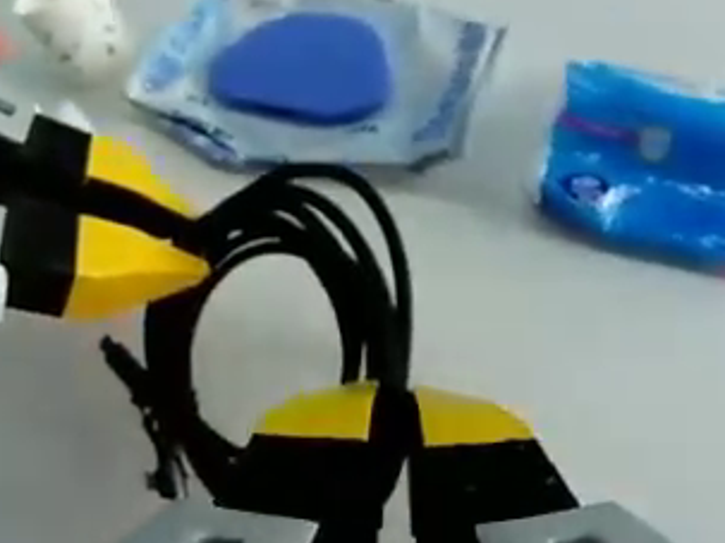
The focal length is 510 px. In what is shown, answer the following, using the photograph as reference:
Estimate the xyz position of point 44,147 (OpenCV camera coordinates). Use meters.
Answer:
(-0.098, -0.033, 0.130)

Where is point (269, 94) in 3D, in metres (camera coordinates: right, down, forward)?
(-0.050, -0.092, 0.253)

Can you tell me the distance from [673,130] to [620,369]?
0.10 metres

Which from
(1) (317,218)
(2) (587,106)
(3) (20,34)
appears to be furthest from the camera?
(3) (20,34)

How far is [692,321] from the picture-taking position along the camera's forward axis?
172mm

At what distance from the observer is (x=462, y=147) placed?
198 millimetres

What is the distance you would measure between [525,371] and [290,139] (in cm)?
15.5

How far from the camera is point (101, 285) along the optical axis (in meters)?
0.12

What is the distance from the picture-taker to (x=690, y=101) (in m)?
0.17

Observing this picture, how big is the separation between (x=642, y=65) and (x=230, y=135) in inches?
8.98

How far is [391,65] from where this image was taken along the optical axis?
9.62 inches

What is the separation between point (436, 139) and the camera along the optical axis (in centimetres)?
20.9

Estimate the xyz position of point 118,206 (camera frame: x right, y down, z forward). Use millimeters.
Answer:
(-78, -17, 147)

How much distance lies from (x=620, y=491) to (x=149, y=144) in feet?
0.95

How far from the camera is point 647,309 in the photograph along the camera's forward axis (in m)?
0.18

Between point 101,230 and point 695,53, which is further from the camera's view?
point 695,53

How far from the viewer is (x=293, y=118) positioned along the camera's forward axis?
0.819ft

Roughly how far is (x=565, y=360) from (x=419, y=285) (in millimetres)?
66

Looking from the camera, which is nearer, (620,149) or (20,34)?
(620,149)

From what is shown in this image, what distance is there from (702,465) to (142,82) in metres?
0.34

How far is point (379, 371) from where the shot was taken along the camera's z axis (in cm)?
13.9

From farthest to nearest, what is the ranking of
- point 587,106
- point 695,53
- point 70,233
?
1. point 695,53
2. point 587,106
3. point 70,233

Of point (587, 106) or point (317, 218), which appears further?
point (587, 106)
